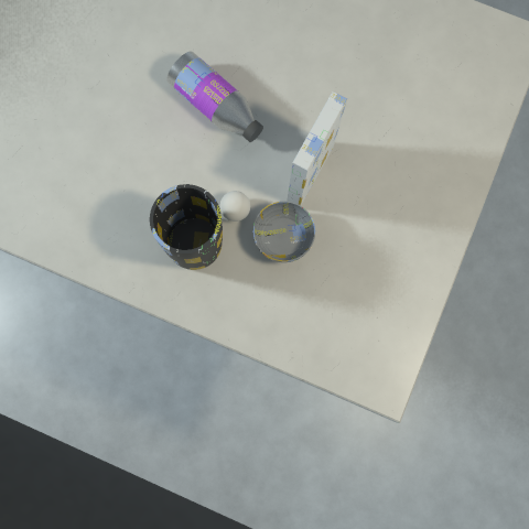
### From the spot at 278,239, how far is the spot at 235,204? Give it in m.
0.082

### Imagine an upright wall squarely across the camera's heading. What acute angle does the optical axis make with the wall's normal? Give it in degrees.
78

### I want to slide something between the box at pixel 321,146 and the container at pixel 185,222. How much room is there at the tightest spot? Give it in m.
0.099

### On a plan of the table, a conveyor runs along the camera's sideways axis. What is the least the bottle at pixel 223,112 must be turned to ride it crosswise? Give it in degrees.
50

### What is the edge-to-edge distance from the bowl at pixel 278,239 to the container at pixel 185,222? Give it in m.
0.042

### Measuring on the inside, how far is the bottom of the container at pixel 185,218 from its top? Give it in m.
0.127

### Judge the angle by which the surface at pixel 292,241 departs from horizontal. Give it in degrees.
0

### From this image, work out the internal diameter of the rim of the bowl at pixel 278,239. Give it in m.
0.082

